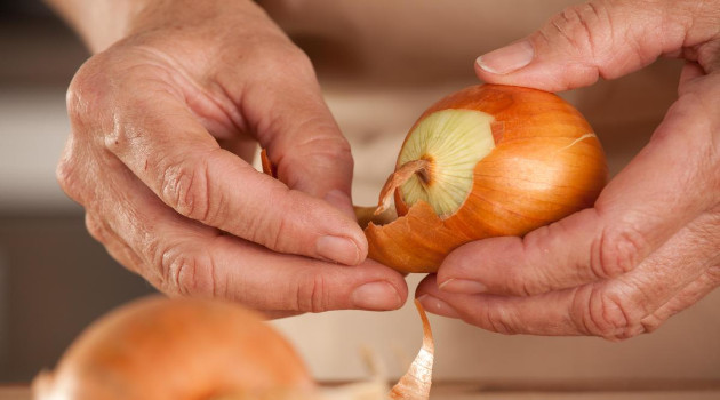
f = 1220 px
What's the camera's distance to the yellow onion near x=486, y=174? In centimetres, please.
33.2

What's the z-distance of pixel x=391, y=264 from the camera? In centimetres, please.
35.9

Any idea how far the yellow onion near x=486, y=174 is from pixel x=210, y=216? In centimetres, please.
8.1

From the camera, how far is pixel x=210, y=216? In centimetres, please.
35.4

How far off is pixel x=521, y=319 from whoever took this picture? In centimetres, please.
36.3

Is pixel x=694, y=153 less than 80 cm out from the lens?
yep

